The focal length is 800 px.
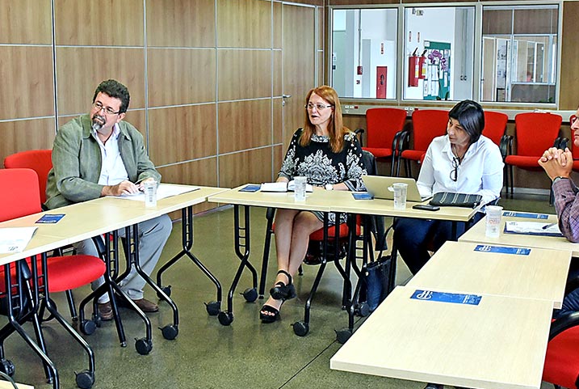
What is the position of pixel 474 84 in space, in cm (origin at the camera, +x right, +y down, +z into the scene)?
(234, -139, 1018)

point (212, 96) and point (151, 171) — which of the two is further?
point (212, 96)

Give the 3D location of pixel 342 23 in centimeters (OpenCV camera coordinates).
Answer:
(72, -230, 1071)

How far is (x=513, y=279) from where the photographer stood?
2981 millimetres

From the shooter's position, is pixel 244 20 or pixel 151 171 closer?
pixel 151 171

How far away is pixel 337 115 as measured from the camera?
17.1 feet

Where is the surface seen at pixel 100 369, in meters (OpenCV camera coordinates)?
(-0.97, 0.90, 4.07)

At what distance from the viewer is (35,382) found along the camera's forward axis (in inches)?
154

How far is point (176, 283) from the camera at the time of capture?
5.64 metres

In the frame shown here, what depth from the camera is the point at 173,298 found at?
17.4 feet

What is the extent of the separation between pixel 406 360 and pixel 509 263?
1.20 m

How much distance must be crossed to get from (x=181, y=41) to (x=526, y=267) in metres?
5.28

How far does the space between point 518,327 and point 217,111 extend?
20.5 ft

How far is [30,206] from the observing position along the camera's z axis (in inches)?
171

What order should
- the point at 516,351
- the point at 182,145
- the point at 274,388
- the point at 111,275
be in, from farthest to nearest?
the point at 182,145 → the point at 111,275 → the point at 274,388 → the point at 516,351

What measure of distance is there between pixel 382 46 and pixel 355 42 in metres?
0.37

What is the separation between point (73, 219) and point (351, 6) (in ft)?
23.3

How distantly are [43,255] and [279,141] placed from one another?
20.5ft

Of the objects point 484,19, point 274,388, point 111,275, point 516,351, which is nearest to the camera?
point 516,351

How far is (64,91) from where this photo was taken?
21.0ft

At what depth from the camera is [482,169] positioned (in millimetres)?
5007

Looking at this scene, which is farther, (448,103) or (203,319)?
(448,103)

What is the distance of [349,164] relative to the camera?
523 centimetres
